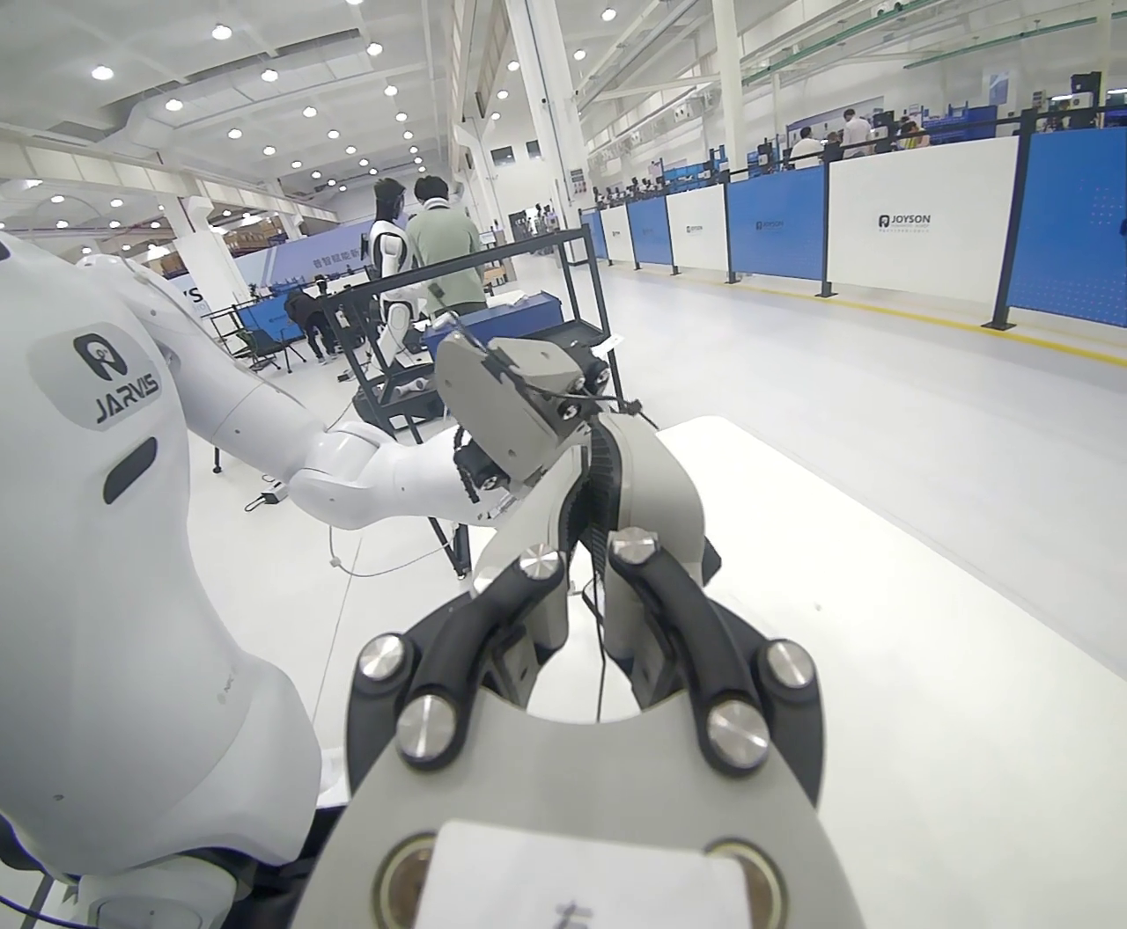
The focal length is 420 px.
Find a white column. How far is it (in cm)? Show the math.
Pixel: (201, 246)
Edge pixels: (183, 261), (225, 244)
Apparent size = sqrt((225 - 183)^2 + (261 - 244)^2) = 45 px
Real size: about 55.9 cm
Distance = focal length * real size / apparent size = 420 * 55.9 / 45 = 521.7 cm
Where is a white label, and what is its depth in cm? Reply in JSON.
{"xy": [487, 879], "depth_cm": 4.3}
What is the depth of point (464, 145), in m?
5.948
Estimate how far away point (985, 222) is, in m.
2.378
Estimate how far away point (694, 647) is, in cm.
6.9
